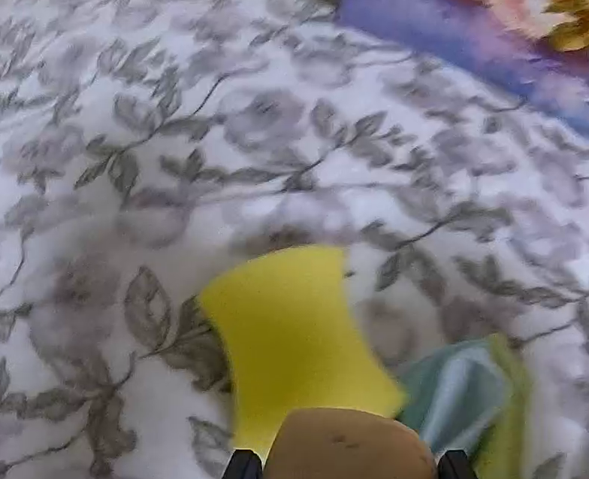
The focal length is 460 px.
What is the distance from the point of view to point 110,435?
20.6cm

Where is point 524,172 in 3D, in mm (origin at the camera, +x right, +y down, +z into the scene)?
(176, -60, 330)

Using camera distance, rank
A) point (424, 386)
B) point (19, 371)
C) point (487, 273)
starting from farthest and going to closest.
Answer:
point (487, 273)
point (19, 371)
point (424, 386)

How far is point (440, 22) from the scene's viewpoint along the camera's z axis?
15.03 inches

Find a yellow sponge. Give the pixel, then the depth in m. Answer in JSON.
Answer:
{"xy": [295, 339], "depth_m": 0.201}

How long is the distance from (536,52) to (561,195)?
5.52 inches

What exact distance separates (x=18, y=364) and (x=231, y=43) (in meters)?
0.313

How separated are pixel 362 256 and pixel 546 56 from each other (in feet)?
0.883

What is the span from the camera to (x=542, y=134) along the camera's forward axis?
36.2 cm

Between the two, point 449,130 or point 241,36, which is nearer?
point 449,130

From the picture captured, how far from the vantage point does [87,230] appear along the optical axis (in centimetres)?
27.1

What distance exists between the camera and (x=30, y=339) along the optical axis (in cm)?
23.1

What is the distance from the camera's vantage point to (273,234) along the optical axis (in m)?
0.274

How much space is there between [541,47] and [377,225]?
0.244m

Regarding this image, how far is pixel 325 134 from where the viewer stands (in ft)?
1.084

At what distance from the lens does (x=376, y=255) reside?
27.4cm

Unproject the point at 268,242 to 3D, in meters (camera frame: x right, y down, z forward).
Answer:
(-0.015, 0.002, 0.274)

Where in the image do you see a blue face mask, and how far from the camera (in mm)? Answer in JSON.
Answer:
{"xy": [453, 384], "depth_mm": 170}

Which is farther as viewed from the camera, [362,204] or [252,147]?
[252,147]
